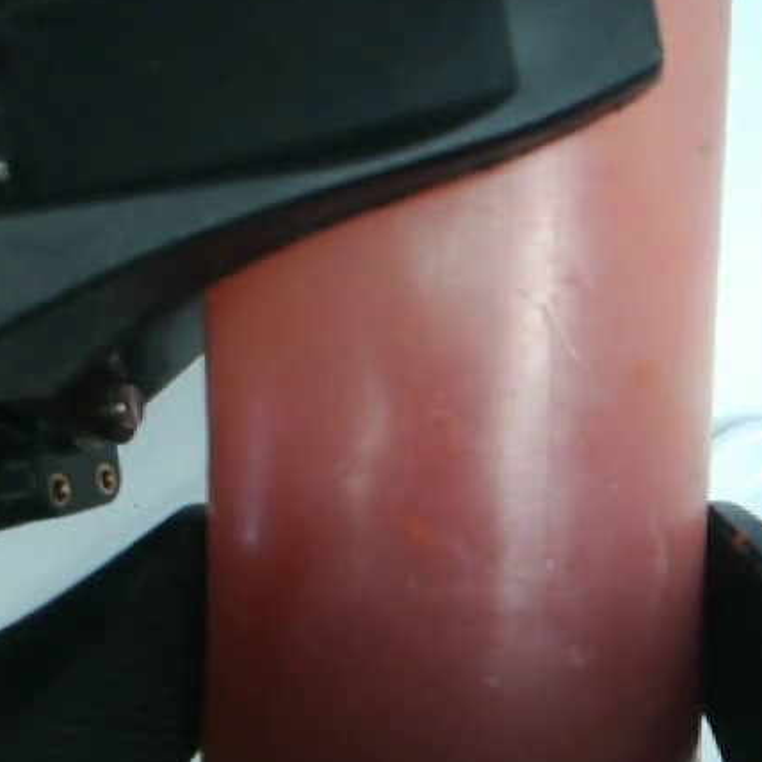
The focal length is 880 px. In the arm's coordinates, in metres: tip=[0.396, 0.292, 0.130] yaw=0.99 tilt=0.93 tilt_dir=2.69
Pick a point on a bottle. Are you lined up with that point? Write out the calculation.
Bottle: at (465, 508)
Where the gripper would land if it went straight down: (457, 612)
Gap right in the picture ≈ 0.006 m
Gap up in the picture ≈ -0.001 m
Picture right, in the arm's axes = (cos(yaw), sin(yaw)) = (cos(0.99), sin(0.99)) = (0.549, 0.836)
Picture up, in the arm's axes = (-sin(yaw), cos(yaw)) = (-0.836, 0.549)
Move = gap right × picture right + gap up × picture up = 0.006 × (0.549, 0.836) + (-0.001) × (-0.836, 0.549) = (0.004, 0.004) m
Goal = tip + move = (0.396, 0.292) + (0.004, 0.004) = (0.400, 0.296) m
Distance to move = √(0.004² + 0.004²) = 0.006 m
Lined up (within 0.02 m)? 0.006 < 0.02, so yes
